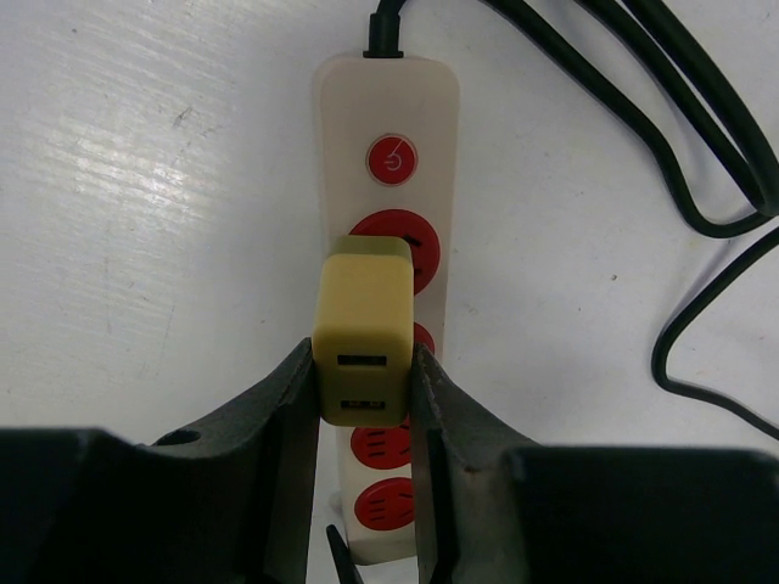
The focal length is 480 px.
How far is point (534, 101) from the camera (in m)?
0.189
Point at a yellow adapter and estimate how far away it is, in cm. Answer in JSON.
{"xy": [363, 325], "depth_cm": 13.0}
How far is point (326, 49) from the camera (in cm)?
16.6
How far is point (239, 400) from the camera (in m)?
0.096
